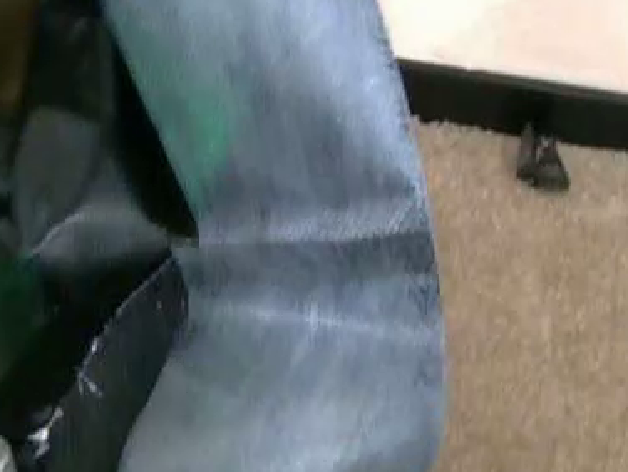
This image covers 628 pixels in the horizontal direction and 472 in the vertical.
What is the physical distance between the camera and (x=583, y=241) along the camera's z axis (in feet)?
1.58

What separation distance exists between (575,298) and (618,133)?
0.545ft

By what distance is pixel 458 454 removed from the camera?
1.257ft

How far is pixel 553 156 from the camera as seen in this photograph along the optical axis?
0.52 m

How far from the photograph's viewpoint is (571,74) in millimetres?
503

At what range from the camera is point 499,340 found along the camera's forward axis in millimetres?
430

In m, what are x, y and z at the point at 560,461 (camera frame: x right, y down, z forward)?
(0.181, 0.124, 0.380)

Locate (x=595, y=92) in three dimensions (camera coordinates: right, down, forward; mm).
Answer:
(277, -106, 511)

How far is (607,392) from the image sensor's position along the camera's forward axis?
407 millimetres

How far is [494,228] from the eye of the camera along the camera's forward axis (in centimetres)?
48.7

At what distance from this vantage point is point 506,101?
52.7 cm

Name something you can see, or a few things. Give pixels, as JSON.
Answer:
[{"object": "stretched grey-black sheet", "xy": [273, 250]}]
